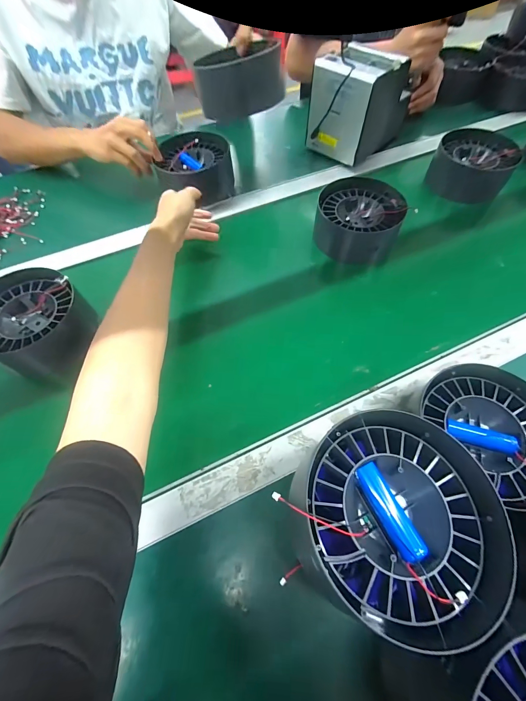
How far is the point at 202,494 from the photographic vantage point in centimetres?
33.1

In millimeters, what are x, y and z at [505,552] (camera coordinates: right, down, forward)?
(162, 135, 200)

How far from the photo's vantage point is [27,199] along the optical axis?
1.907 ft

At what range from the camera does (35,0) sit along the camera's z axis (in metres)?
0.540

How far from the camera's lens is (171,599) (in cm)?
30.3

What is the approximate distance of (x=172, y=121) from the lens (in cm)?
84.2

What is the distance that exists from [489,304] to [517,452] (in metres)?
0.249

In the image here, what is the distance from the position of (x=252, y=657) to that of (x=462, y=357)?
1.373ft

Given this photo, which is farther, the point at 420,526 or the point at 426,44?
the point at 426,44

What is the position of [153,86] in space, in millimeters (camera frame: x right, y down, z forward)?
(-249, -600, 682)

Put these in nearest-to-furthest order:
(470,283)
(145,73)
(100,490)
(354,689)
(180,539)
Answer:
(100,490), (354,689), (180,539), (470,283), (145,73)

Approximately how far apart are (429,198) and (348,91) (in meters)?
0.258

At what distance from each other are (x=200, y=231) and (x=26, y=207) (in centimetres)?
36.7

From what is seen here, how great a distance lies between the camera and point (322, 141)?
61.4 centimetres

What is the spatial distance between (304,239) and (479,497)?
1.950 ft

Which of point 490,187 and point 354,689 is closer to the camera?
point 354,689

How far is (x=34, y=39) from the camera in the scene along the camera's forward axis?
22.34 inches

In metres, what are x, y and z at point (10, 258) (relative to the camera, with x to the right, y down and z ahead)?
(-0.436, -0.159, 0.517)

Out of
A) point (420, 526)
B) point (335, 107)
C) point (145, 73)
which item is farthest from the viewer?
point (145, 73)

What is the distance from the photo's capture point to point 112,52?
630mm

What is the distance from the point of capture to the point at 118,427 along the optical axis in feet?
0.777

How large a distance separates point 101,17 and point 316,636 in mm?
1023

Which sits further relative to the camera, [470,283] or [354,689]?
[470,283]
